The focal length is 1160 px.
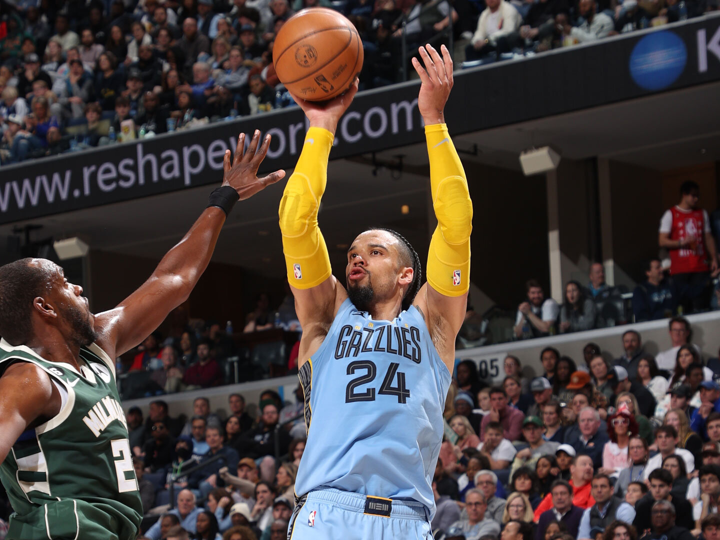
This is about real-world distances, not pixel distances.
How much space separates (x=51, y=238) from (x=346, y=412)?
562 inches

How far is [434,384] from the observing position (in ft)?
14.2

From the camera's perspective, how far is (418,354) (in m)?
4.29

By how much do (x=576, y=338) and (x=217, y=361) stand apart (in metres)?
4.77

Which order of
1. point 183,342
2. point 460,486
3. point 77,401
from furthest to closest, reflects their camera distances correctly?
point 183,342, point 460,486, point 77,401

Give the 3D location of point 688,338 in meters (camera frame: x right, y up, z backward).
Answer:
(3.36, -0.70, -11.92)

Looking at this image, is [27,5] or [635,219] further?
[27,5]

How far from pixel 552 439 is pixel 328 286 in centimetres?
692

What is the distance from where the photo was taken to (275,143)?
1422 cm

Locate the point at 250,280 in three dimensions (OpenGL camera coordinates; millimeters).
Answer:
(-1920, -179, -20246)

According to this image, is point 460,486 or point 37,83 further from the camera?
point 37,83

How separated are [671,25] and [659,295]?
294 cm

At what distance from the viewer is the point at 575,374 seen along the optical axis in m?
11.7

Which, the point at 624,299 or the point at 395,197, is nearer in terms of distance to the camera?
the point at 624,299

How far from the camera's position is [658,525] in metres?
8.59

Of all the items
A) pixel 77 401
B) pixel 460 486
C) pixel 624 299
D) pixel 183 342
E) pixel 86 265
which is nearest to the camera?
pixel 77 401

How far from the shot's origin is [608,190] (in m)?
15.9

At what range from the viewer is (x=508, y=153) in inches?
602

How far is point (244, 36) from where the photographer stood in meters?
15.3

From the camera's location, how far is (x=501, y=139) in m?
14.5

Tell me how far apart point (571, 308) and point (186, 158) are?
5231 mm

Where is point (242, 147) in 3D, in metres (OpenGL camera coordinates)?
(-0.53, 0.55, -5.20)

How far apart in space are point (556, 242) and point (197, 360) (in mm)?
5086
